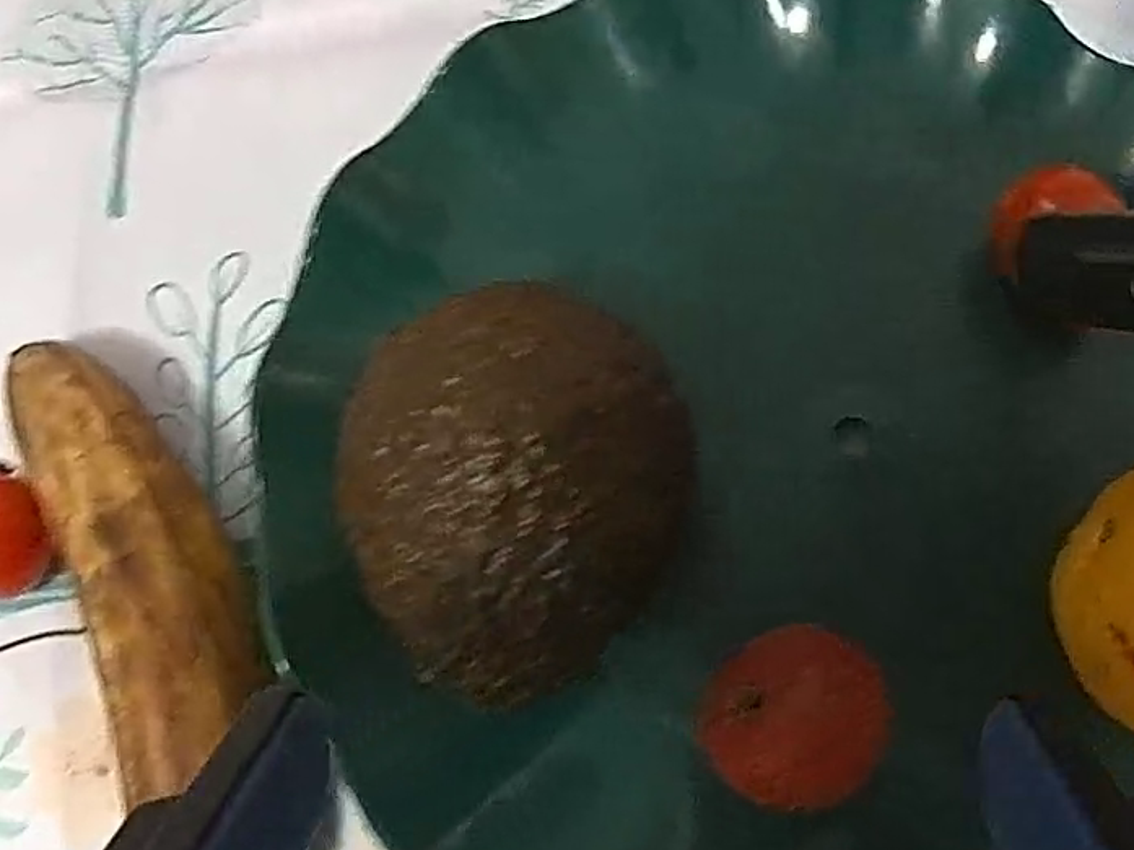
Suppose another picture is butted against this photo's left edge. Is the browned banana nearer that shared border than the opposite edge?
yes
To keep the small red fruit near (794, 718) from colliding with the browned banana, which sideways direction in the image should it not be moved, right or left?
left
If the small red fruit near (794, 718) were nudged slightly to the right from the camera's view, would the small red fruit near (794, 718) and the dark avocado end up closer together or further apart?
further apart
With a gradient filter shading the upper part of the frame, which of the small red fruit near (794, 718) or the dark avocado receives heavier shading?
the dark avocado
